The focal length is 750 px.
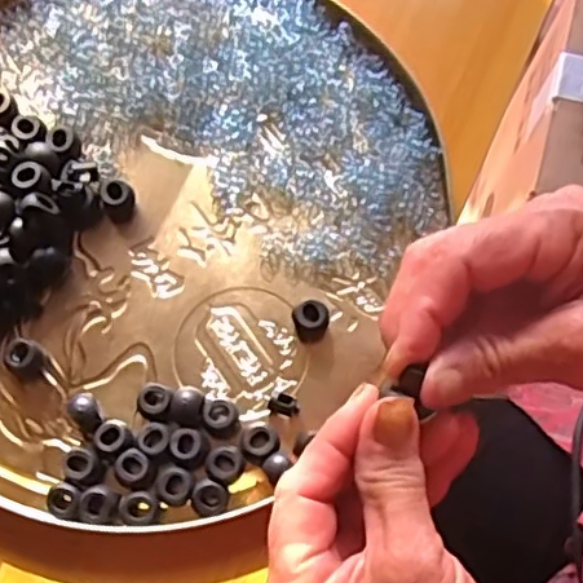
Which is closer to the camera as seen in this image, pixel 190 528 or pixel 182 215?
pixel 190 528

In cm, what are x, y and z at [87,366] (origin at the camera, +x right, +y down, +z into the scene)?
(-9.7, 3.6, 35.3)

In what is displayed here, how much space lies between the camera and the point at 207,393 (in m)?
0.349

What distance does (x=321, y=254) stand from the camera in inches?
14.59

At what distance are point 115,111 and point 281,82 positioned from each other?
8.5cm

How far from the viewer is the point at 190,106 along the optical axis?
0.393 meters

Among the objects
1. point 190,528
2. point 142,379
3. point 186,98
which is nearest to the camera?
point 190,528

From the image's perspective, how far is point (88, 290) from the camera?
365 millimetres

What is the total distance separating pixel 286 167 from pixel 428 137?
7.2 cm

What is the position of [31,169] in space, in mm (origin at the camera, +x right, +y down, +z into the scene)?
(-123, -57, 359)

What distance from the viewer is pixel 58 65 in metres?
0.397

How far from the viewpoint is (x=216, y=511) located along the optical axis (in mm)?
322

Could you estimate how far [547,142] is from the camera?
0.641 m

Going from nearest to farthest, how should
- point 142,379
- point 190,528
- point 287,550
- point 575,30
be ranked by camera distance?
1. point 287,550
2. point 190,528
3. point 142,379
4. point 575,30

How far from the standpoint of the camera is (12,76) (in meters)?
0.399

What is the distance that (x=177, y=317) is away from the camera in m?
0.362

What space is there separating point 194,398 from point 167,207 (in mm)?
102

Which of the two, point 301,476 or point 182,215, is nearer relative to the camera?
point 301,476

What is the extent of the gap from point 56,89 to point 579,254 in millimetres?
271

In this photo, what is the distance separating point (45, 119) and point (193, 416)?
0.559 feet

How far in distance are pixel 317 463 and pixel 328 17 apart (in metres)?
0.254

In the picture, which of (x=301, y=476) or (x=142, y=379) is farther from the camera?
(x=142, y=379)

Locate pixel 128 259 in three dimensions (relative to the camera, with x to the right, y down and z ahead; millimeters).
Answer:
(-80, -15, 371)
